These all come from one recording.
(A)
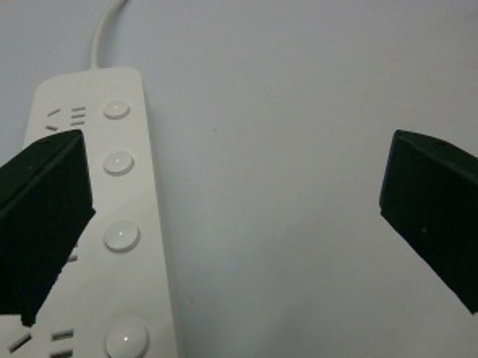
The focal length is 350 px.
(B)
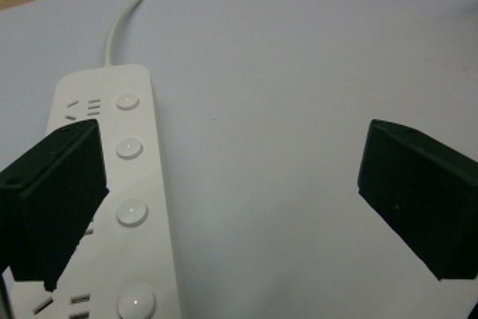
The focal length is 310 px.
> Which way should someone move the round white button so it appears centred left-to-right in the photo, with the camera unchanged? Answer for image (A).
right
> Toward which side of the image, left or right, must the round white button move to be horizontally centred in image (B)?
right
